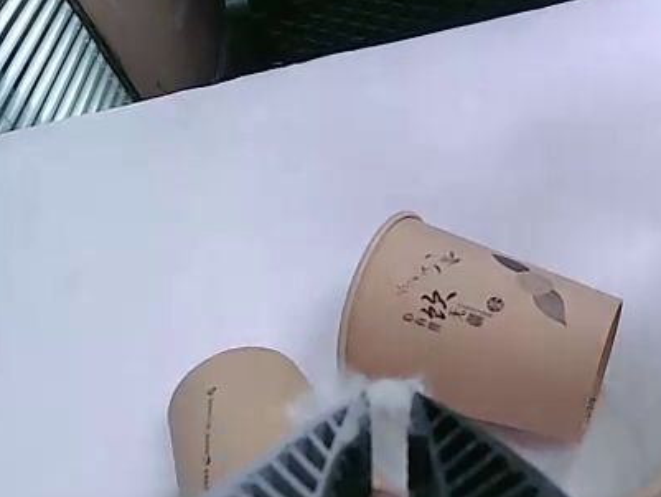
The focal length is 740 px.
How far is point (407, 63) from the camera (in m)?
0.461
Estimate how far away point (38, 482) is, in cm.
31.6
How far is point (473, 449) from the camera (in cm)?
11.7
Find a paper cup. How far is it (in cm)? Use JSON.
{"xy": [508, 340], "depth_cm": 24.3}
